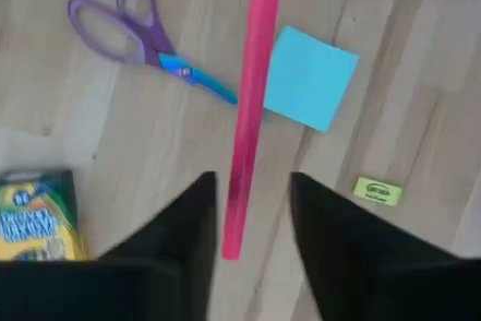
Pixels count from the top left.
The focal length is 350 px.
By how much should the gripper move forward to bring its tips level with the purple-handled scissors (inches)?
Roughly 9 inches.
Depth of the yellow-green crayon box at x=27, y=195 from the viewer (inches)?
Roughly 12 inches from the viewpoint.
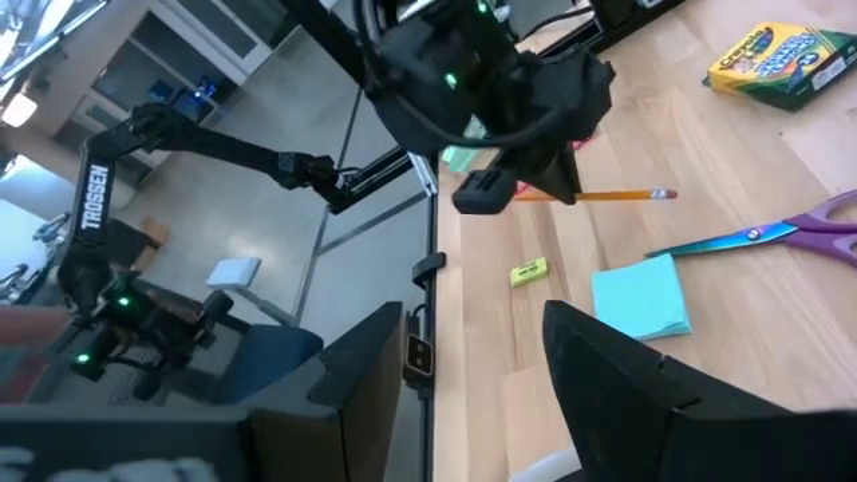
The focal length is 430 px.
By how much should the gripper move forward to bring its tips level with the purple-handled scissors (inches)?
Roughly 9 inches.
